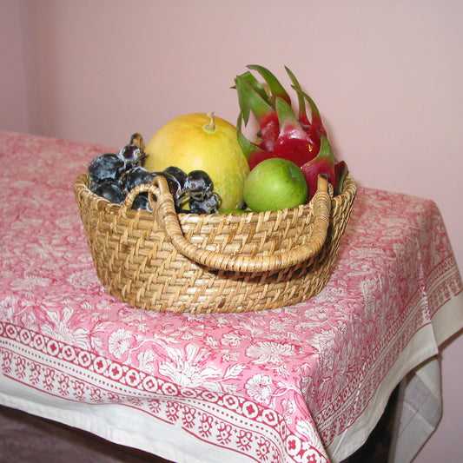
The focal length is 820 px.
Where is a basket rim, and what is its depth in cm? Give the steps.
Location: (215, 219)
Opposite edges: (75, 190), (348, 201)
Apparent span = sqrt((348 - 75)**2 + (201 - 190)**2) = 273 px
Physical span ~ 28.3 cm
Depth = focal length * physical span / apparent span = 820 * 28.3 / 273 = 85.0 cm
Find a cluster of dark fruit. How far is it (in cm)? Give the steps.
Location: (134, 174)
Opposite edges: (89, 167), (219, 198)
Apparent span = sqrt((219 - 89)**2 + (198 - 167)**2) = 134 px
Physical span ~ 14.4 cm
Depth = focal length * physical span / apparent span = 820 * 14.4 / 134 = 88.1 cm
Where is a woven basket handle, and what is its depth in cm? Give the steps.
Location: (237, 261)
Opposite edges: (124, 205), (322, 243)
Apparent span = sqrt((322 - 124)**2 + (243 - 205)**2) = 202 px
Physical span ~ 19.1 cm
Depth = focal length * physical span / apparent span = 820 * 19.1 / 202 = 77.5 cm
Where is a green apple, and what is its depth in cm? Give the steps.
Location: (274, 186)
Opposite edges: (243, 192), (305, 180)
Apparent span = sqrt((305 - 243)**2 + (192 - 180)**2) = 63 px
Physical span ~ 6.7 cm
Depth = focal length * physical span / apparent span = 820 * 6.7 / 63 = 87.2 cm
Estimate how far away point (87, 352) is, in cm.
85.1
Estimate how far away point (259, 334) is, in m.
0.846
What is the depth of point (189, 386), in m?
0.798
